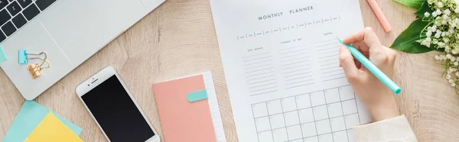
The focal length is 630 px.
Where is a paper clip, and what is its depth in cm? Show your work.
Location: (26, 58)
Opposite edges: (18, 56), (47, 55)
Size in pixels = sqrt((47 - 18)**2 + (56 - 55)**2) = 29 px
True size ~ 4.3 cm
Distance from the camera = focal length * true size / size in pixels = 630 * 4.3 / 29 = 93.4 cm
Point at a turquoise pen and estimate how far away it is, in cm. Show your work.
Location: (372, 69)
Opposite edges: (337, 37), (399, 92)
Size in pixels = sqrt((399 - 337)**2 + (92 - 37)**2) = 83 px
True size ~ 11.9 cm
Distance from the camera = focal length * true size / size in pixels = 630 * 11.9 / 83 = 90.3 cm
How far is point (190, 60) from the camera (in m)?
1.00
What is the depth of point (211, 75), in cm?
99.6
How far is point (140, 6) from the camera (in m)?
0.98
